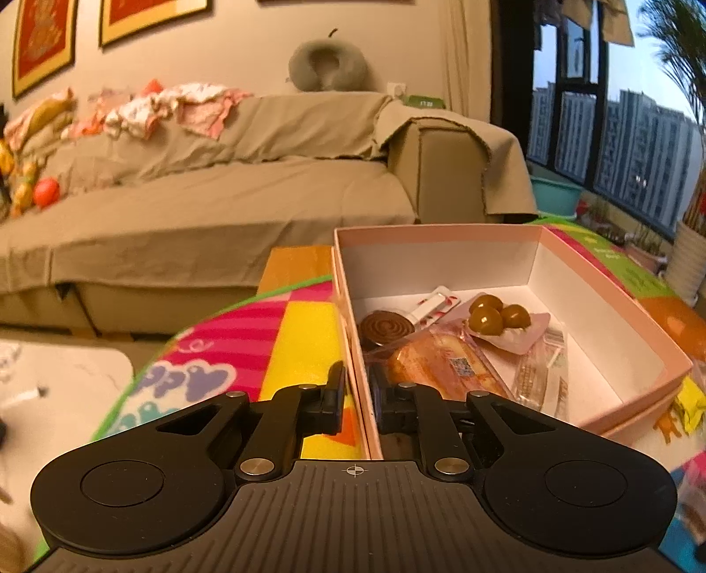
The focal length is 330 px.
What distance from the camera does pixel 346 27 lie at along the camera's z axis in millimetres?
1093

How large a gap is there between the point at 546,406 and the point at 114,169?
163.1 centimetres

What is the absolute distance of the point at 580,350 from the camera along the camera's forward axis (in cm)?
21.8

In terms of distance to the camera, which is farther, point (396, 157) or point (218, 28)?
point (218, 28)

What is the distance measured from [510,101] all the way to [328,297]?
1050mm

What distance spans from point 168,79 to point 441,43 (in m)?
1.228

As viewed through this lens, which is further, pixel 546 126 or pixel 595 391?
pixel 546 126

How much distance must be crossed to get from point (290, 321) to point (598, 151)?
2.923m

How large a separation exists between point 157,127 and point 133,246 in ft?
2.250

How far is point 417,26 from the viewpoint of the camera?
1.093 meters

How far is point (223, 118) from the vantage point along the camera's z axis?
1.079 metres

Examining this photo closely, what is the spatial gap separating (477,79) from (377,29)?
0.581 meters

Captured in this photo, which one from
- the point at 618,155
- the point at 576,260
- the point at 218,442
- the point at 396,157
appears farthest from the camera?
the point at 618,155

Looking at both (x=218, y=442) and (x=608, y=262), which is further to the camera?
(x=608, y=262)

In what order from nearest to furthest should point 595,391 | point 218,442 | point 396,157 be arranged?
point 218,442 → point 595,391 → point 396,157

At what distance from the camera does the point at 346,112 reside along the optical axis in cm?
112.9

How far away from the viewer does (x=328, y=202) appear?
0.770 metres

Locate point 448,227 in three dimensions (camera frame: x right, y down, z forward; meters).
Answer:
(0.077, -0.052, 0.259)

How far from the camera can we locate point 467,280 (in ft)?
0.941

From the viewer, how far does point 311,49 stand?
1.093 m

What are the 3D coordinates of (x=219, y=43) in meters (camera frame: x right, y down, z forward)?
(-0.603, -1.105, 1.079)

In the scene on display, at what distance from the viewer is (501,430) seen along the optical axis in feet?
0.214

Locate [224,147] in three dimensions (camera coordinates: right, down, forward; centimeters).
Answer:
(-51.2, -56.3, 114.2)
